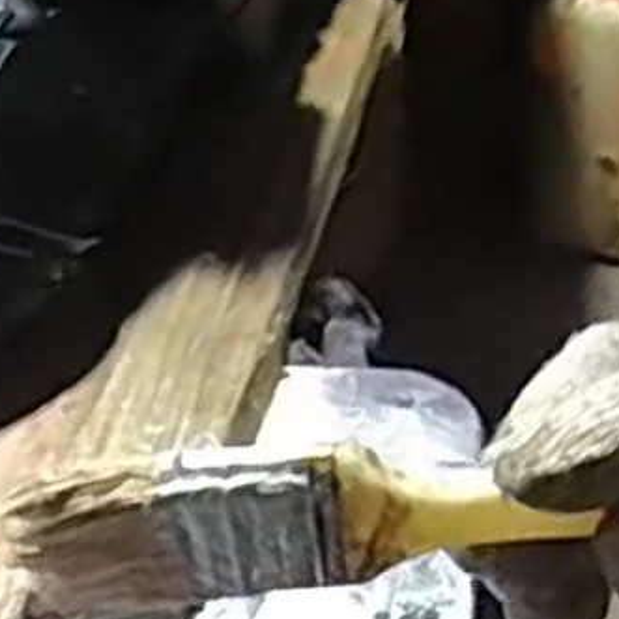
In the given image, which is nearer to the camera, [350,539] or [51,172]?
[350,539]

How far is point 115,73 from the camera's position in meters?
0.652

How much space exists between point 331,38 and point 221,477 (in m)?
0.618

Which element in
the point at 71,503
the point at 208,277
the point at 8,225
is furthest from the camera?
the point at 208,277

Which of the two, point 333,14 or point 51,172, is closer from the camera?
point 51,172

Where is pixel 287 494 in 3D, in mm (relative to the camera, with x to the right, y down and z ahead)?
(-4, 34, 257)

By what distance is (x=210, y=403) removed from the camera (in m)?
0.615

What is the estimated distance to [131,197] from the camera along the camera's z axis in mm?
662

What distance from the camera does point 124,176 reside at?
661 millimetres

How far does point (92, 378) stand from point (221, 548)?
0.377 meters

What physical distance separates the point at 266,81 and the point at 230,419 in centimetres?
23.3

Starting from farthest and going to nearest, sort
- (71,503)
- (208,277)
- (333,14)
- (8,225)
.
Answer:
(333,14) > (208,277) > (8,225) > (71,503)

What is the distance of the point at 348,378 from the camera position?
652 mm

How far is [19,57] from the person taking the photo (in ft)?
2.039

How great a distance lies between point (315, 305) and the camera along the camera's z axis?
694 millimetres

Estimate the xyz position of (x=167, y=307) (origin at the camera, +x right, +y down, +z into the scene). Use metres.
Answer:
(-0.067, -0.001, 0.662)

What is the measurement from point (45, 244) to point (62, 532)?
1.226 feet

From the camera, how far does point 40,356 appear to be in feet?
2.019

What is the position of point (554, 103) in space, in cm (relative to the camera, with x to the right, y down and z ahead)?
(29.2, -24.4, 169.8)

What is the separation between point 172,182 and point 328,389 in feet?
0.412

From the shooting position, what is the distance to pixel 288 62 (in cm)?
80.1

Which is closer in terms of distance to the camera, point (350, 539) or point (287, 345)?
point (350, 539)

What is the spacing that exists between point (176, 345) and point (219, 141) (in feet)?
0.388
